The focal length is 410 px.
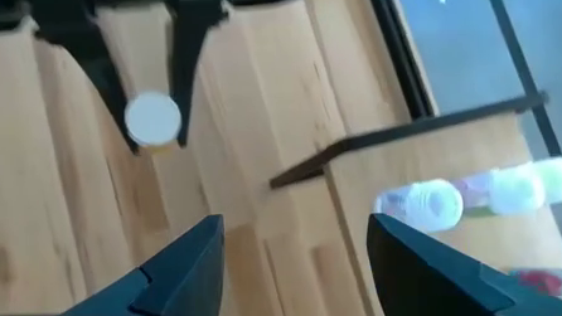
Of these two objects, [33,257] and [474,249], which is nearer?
[474,249]

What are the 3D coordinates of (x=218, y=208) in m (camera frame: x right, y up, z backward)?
(-0.066, -0.053, -0.425)

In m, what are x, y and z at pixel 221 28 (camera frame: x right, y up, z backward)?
(-0.070, 0.150, -0.470)

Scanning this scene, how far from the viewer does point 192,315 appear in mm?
71

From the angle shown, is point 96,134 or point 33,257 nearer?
point 33,257

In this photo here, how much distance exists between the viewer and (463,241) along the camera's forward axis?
1.106 feet

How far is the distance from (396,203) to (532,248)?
157 millimetres

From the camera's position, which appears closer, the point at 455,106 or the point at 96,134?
the point at 96,134

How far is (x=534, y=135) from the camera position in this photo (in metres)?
1.766

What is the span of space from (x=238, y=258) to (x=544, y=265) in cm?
27.8

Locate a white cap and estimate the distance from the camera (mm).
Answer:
(153, 118), 187 mm

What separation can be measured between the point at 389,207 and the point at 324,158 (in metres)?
0.060

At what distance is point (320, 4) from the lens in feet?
1.707

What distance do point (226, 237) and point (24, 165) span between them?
206 mm

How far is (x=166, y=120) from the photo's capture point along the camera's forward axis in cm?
18.8

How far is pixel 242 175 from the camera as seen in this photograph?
441 millimetres

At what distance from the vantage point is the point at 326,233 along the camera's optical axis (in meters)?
0.458

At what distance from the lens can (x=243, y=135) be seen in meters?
0.451
